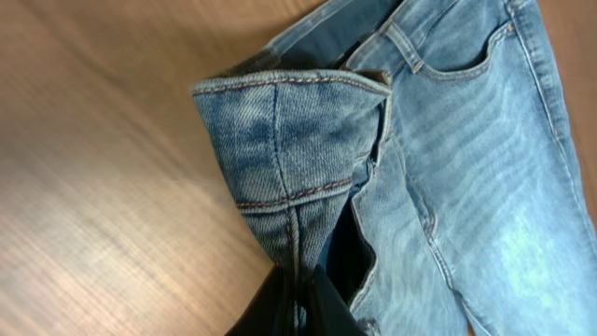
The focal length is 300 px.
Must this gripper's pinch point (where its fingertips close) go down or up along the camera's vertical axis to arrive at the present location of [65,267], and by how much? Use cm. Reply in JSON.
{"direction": "down", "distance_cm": 4.2}

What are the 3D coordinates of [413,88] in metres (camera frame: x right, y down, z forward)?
(0.105, -0.074, 0.278)

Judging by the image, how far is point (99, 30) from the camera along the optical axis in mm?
204

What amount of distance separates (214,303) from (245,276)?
0.04 metres

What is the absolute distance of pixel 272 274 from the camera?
0.08 meters

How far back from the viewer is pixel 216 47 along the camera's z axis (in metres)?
0.23

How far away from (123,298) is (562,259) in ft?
1.64

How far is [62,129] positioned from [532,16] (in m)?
0.43

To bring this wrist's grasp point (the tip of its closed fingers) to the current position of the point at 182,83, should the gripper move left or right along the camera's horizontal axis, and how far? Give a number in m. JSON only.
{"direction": "left", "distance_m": 0.087}

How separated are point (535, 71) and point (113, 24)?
397 mm

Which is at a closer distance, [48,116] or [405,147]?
[48,116]

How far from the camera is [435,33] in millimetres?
272

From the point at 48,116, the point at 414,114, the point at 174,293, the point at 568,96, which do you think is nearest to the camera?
the point at 48,116

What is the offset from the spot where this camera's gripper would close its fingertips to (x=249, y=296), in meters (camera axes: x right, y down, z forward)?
(-0.046, 0.085, 0.186)

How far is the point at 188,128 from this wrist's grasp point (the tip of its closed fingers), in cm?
17.5

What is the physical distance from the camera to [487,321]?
35.3 centimetres

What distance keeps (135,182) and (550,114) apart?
0.43 metres

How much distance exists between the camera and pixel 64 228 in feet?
0.73

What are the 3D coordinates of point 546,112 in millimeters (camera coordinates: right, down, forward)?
(277, -63, 338)

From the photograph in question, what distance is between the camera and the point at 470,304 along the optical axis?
0.34 metres

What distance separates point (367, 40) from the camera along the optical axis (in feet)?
0.83

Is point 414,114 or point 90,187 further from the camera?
point 414,114

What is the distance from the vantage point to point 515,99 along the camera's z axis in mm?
322

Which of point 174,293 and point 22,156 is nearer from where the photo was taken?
point 22,156

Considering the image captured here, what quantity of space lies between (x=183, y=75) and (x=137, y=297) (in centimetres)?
18.6

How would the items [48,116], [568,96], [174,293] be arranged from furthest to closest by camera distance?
[568,96]
[174,293]
[48,116]

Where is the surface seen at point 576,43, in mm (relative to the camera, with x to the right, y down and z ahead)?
(306, -138, 332)
